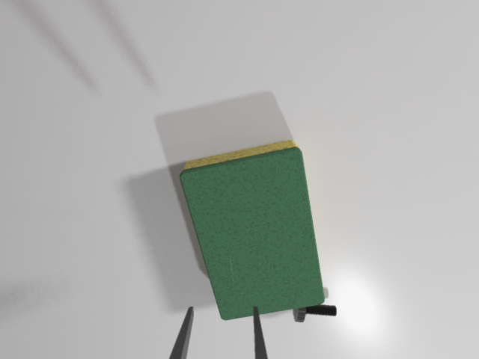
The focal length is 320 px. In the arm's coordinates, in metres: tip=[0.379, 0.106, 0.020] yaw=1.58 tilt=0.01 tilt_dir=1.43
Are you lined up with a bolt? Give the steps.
Bolt: at (313, 310)
Going straight down, the gripper lands at: (227, 248)
Error right in the image ~ 0.061 m
Error up in the image ~ -0.061 m
Image right, in the arm's axes = (cos(yaw), sin(yaw)) = (cos(1.58), sin(1.58)) = (-0.009, 1.000)
Image up, in the arm's axes = (-sin(yaw), cos(yaw)) = (-1.000, -0.009)
Move = error right * image right + error up * image up = 0.061 * (-0.009, 1.000) + (-0.061) * (-1.000, -0.009) = (0.060, 0.062) m
New position = tip + move = (0.379, 0.106) + (0.060, 0.062) = (0.439, 0.168) m
Distance to move = sqrt(0.060**2 + 0.062**2) = 0.086 m
Lined up (within 0.02 m)? 0.086 >= 0.02, so no
